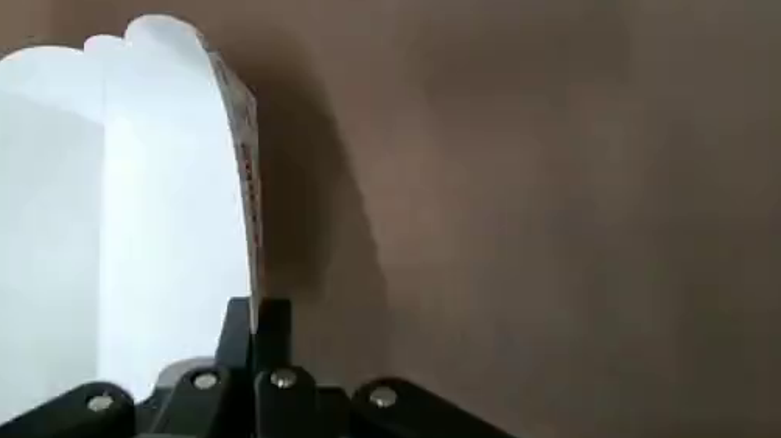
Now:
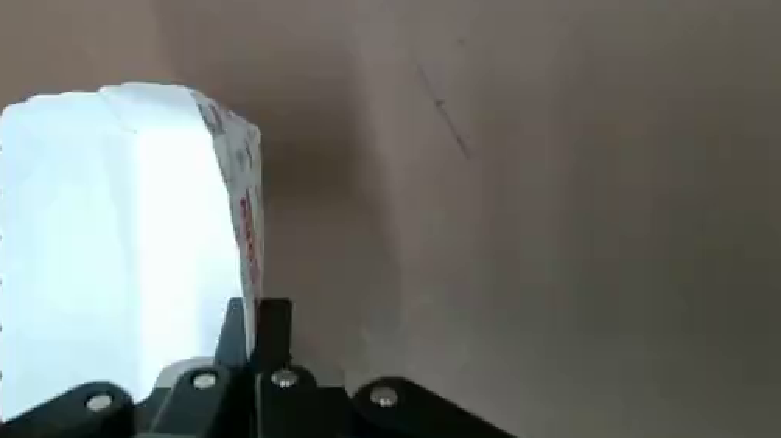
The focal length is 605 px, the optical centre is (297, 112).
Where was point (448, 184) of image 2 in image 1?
out of view
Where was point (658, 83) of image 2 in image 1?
out of view
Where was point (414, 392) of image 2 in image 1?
on the gripper
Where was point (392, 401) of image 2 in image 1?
on the gripper
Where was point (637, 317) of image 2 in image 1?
out of view
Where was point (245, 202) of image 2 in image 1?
moved
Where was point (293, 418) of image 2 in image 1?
on the gripper
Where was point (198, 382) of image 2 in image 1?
on the gripper
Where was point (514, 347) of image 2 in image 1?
out of view
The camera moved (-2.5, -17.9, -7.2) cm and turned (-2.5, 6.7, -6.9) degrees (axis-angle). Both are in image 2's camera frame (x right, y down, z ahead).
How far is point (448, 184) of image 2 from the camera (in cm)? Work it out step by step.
In image 1: out of view, so can't triangulate
Depth ≈ 22.5 cm
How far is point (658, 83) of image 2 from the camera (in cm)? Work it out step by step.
In image 1: out of view, so can't triangulate
Depth ≈ 19.9 cm
